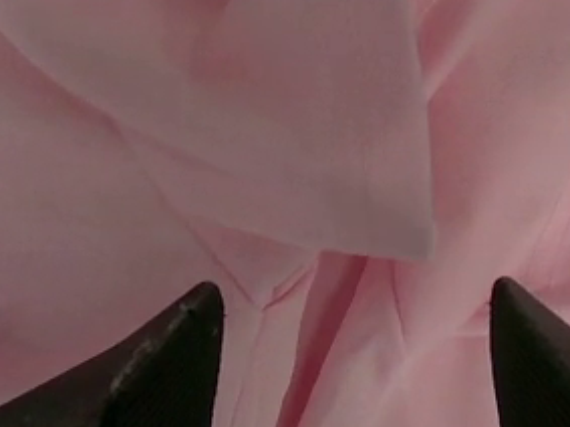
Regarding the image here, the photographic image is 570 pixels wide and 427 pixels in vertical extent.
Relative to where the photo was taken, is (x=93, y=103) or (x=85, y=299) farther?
(x=85, y=299)

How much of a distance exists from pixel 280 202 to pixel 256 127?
19 millimetres

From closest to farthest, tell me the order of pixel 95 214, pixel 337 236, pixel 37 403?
pixel 37 403 < pixel 337 236 < pixel 95 214

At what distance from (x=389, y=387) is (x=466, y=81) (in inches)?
3.42

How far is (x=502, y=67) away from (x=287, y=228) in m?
0.070

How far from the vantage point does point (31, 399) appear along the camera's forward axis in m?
0.092

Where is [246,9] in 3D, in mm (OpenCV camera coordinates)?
(-9, -48, 185)

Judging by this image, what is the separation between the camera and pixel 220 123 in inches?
7.24

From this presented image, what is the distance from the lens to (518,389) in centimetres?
11.5

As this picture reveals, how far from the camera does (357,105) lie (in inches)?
7.00

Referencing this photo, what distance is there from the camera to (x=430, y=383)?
0.219m

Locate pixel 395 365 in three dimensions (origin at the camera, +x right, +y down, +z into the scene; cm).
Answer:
(3.1, 4.2, 21.6)

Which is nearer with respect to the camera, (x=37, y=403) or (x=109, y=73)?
(x=37, y=403)

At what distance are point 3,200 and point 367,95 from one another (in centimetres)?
9.7

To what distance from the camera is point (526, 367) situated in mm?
108

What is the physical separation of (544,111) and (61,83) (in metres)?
0.122

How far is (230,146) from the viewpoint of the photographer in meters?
0.184

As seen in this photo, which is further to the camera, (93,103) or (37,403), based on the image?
(93,103)

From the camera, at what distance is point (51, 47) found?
18.7 cm

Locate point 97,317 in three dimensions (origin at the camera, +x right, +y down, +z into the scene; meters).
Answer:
(-0.049, 0.027, 0.212)

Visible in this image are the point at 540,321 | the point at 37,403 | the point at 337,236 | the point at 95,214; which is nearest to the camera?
the point at 37,403

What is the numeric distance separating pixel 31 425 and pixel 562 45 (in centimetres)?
16.6

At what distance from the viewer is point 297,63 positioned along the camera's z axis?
0.594ft
